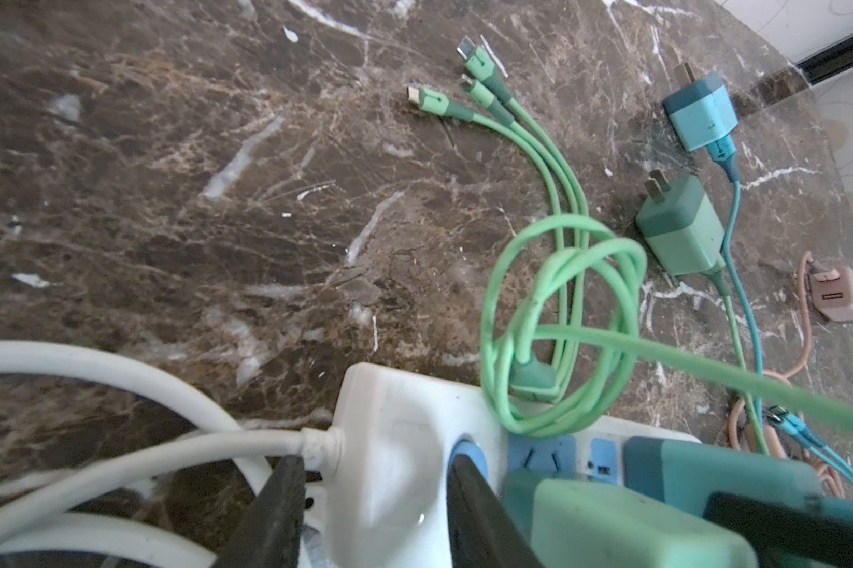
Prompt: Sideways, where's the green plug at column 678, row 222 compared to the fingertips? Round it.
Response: Probably 7 in to the right.

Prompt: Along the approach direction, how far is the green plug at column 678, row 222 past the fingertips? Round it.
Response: That'd be 5 in.

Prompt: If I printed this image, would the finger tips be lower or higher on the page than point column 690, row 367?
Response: The finger tips are lower in the image.

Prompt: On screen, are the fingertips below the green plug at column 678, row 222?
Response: Yes.

